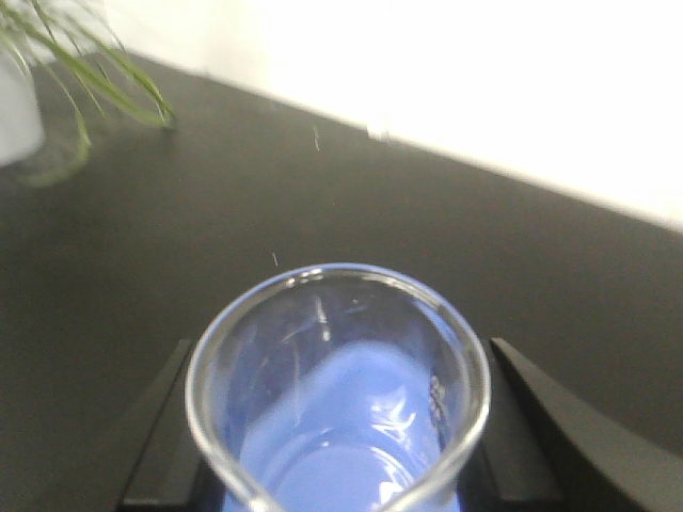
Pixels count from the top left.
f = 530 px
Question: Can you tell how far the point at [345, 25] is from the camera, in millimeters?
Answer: 696 mm.

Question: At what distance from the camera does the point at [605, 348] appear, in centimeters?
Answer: 40.5 cm.

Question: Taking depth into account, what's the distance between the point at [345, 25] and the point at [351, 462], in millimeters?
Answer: 667 mm.

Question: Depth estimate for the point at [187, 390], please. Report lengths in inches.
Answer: 3.7 in.

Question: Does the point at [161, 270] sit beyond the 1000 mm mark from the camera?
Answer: Nope.

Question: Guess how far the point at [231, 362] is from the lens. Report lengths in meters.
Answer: 0.105 m.

